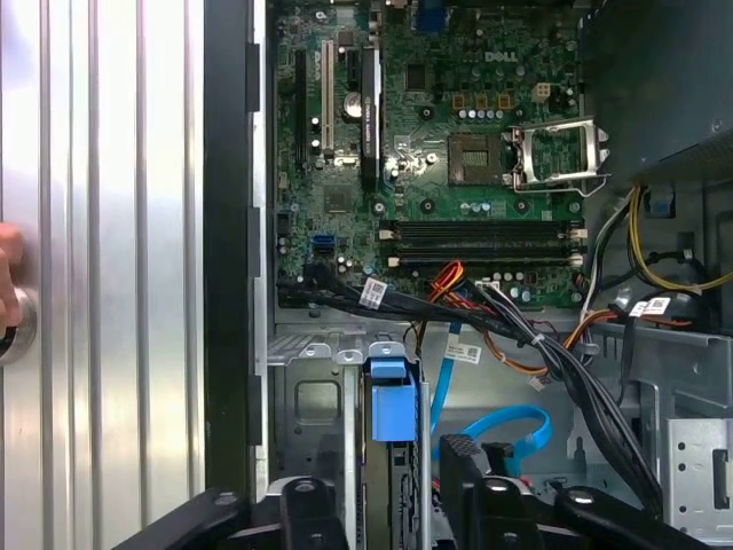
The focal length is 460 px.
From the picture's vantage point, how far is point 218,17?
0.20m

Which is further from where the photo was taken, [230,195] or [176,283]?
[176,283]

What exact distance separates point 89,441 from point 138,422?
0.141ft

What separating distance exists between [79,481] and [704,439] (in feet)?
1.44

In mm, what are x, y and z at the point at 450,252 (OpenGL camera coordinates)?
(67, 21, -352)

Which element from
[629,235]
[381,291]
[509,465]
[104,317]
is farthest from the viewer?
[104,317]

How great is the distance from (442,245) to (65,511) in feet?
1.24

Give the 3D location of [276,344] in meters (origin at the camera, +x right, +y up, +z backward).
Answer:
(-0.055, -0.041, -0.289)

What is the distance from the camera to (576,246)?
349 millimetres

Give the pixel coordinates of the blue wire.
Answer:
(543, 431)

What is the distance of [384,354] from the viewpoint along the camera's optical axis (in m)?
0.22

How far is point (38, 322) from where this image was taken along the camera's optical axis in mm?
373

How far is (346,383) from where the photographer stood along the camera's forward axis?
0.725 ft

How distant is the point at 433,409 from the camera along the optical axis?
0.31m

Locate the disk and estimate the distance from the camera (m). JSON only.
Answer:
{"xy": [389, 401], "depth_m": 0.219}

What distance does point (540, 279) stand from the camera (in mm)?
363

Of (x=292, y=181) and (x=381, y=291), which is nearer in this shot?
(x=381, y=291)

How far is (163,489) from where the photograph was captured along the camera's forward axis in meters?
0.38

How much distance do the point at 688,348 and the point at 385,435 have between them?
0.18 metres
